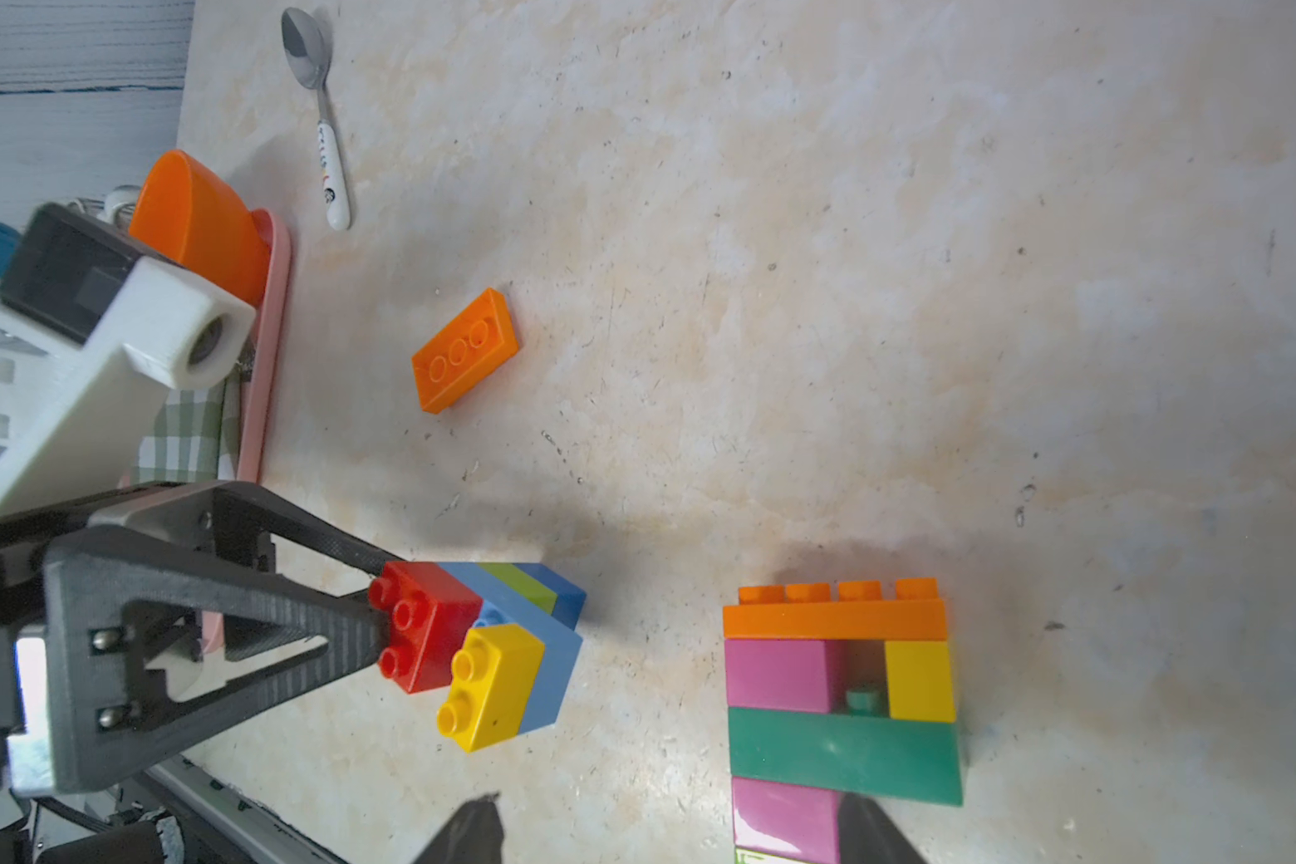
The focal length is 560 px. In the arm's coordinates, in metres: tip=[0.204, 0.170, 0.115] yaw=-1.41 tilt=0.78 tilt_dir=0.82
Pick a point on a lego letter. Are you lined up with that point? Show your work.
Lego letter: pixel (841, 746)
Spot straight below the gripper: (807, 719)
Error right in the picture ~ 0.009 m
Error up in the picture ~ -0.006 m
Picture right, in the arm's axes = (cos(yaw), sin(yaw)) = (cos(-1.41), sin(-1.41)) = (0.160, -0.987)
Picture up, in the arm's axes = (-sin(yaw), cos(yaw)) = (0.987, 0.160)
Move = error right * picture right + error up * picture up = 0.009 * (0.160, -0.987) + (-0.006) * (0.987, 0.160) = (-0.004, -0.010) m
Target = tip + move = (0.204, 0.170) + (-0.004, -0.010) = (0.200, 0.160) m
Length of the move = sqrt((-0.004)**2 + (-0.010)**2) = 0.011 m
Lined up (within 0.02 m)? 0.011 < 0.02, so yes
